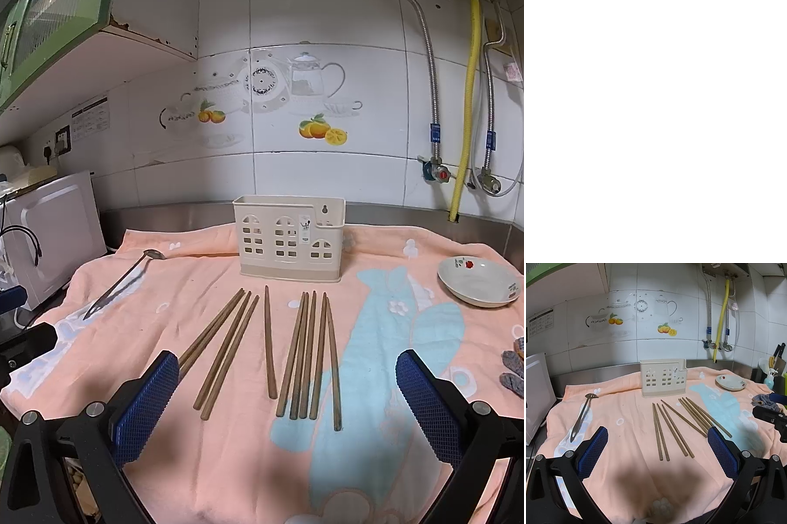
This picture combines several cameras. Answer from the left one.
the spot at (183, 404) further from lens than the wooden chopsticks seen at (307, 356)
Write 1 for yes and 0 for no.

0

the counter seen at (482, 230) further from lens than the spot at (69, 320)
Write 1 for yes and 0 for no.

1

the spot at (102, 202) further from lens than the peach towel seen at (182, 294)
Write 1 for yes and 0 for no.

1

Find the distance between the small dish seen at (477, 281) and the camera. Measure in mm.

Around 407 millimeters.

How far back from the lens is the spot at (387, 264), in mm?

Around 519 millimeters.

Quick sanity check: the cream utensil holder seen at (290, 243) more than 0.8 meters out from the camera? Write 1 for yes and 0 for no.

0

